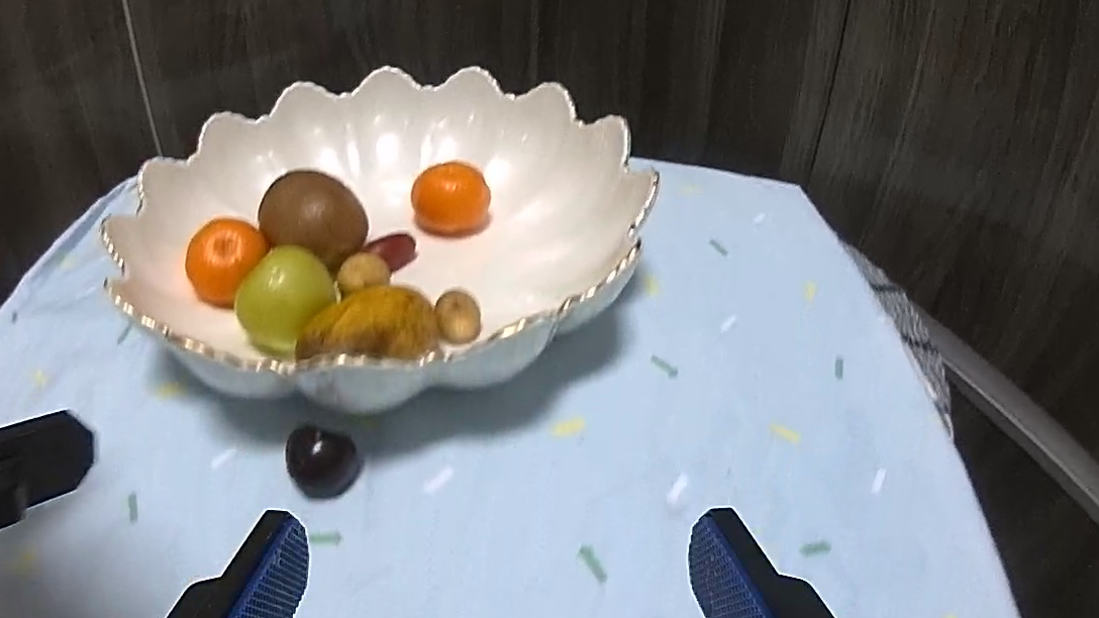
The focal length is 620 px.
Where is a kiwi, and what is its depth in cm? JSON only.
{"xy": [305, 208], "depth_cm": 30.3}
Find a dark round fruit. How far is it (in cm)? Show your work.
Location: (322, 458)
Edge pixels: (285, 453), (358, 473)
Apparent span = √((358 − 285)² + (473 − 453)²) = 76 px
Actual span ≈ 3.0 cm
Distance = focal length × actual span ÷ apparent span = 620 × 3.0 ÷ 76 = 24.5 cm
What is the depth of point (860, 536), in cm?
21.5
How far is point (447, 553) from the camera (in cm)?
22.2
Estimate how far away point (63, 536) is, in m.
0.21
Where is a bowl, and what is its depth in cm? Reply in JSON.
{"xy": [552, 259], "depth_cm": 33.4}
